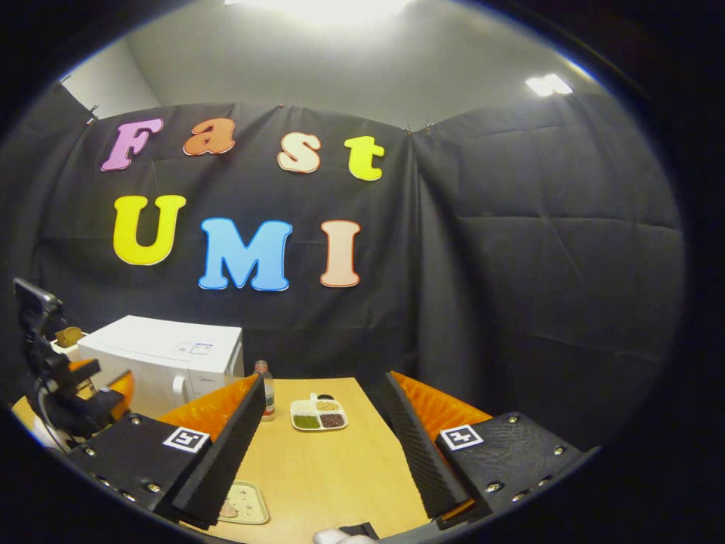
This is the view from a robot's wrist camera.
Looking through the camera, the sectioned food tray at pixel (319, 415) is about 57 centimeters away.
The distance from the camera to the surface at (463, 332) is 85 centimeters.
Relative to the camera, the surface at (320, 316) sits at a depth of 94 centimeters.
